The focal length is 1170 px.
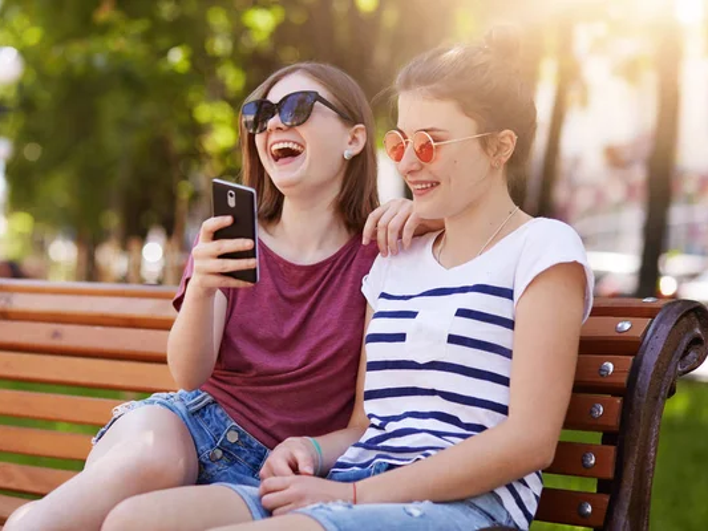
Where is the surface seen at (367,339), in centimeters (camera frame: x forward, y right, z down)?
(289, 3, 18)

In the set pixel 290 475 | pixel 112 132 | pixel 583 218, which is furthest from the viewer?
pixel 583 218

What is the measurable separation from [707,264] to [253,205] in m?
36.2

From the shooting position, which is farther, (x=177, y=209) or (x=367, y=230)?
(x=177, y=209)

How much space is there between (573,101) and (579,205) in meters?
36.9

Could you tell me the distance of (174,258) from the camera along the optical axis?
658 inches

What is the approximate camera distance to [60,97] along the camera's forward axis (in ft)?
33.1

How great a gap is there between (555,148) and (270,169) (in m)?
10.7

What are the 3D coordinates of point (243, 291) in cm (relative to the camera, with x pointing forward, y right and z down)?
(322, -30, 7)

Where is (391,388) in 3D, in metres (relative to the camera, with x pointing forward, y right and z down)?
(2.80, 0.09, 0.29)

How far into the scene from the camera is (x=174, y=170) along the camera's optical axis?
59.7 ft

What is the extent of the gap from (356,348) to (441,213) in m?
0.48

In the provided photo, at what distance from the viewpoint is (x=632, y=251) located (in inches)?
1714

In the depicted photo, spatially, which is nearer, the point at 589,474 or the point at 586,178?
the point at 589,474

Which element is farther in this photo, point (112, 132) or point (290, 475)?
point (112, 132)

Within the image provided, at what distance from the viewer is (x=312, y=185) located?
3226 mm

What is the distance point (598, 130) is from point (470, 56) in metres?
47.1

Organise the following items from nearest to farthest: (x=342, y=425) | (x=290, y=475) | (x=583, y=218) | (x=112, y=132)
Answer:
(x=290, y=475), (x=342, y=425), (x=112, y=132), (x=583, y=218)

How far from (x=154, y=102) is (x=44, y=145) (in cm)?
118

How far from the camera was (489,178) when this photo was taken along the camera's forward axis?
112 inches

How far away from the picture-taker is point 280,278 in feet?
10.6

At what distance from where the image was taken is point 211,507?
250cm

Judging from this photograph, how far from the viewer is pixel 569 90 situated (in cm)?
1302
